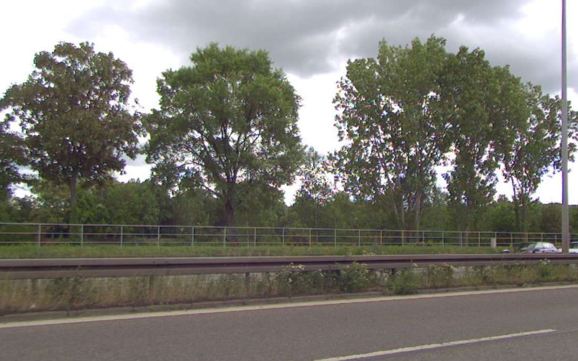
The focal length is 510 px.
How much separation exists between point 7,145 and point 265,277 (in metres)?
25.7

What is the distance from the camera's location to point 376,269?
487 inches

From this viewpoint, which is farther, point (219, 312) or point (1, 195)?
point (1, 195)

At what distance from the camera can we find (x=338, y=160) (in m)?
48.5

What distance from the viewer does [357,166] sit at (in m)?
46.4

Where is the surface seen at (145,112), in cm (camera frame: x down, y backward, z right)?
(-461, -3665, -1024)

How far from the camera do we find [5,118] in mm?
31493

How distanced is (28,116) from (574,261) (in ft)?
97.2

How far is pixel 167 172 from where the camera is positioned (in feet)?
113

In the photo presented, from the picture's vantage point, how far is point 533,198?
51.0m

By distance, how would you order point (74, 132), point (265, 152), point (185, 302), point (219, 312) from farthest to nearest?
point (265, 152), point (74, 132), point (185, 302), point (219, 312)

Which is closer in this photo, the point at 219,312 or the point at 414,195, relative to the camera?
the point at 219,312

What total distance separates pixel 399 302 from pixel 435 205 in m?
45.4

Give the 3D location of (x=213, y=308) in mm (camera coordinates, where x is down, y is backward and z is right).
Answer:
(1992, -8192, -1223)

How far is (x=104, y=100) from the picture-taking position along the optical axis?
2868 cm

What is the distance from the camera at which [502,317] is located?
26.6 ft

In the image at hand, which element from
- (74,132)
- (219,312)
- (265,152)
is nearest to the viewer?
(219,312)

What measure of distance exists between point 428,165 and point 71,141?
95.4 ft

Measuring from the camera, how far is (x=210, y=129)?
106 feet

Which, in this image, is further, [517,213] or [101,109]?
[517,213]

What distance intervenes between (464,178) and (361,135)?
15.8 metres

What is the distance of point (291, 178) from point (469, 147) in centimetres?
1961

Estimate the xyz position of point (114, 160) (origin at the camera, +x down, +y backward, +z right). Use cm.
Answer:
(-109, -2926, -1002)
